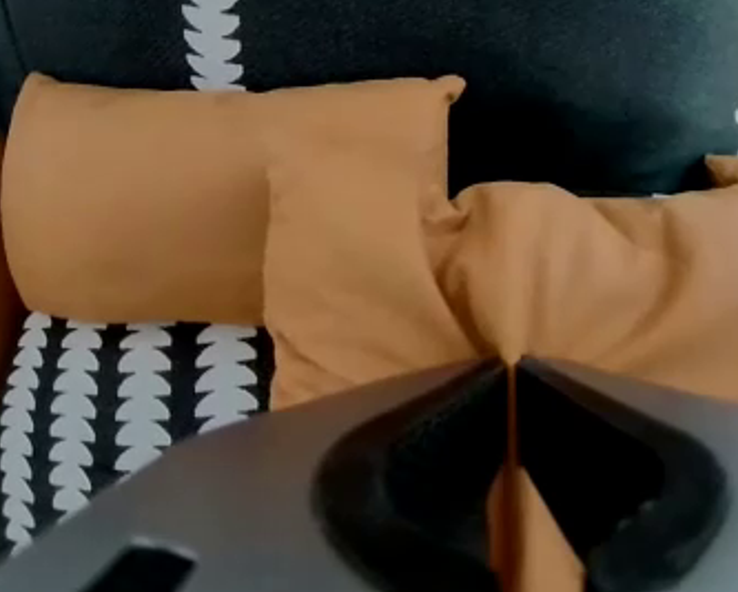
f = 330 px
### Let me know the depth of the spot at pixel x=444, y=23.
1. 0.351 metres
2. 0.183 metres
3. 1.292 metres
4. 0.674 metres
2.

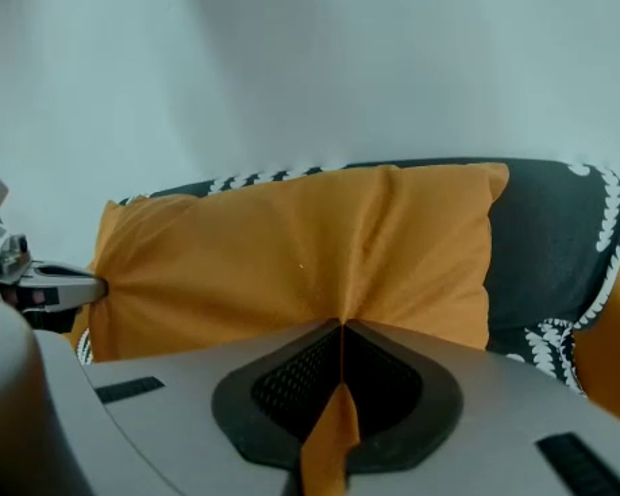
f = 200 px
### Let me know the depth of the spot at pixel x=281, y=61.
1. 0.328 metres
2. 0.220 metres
2.

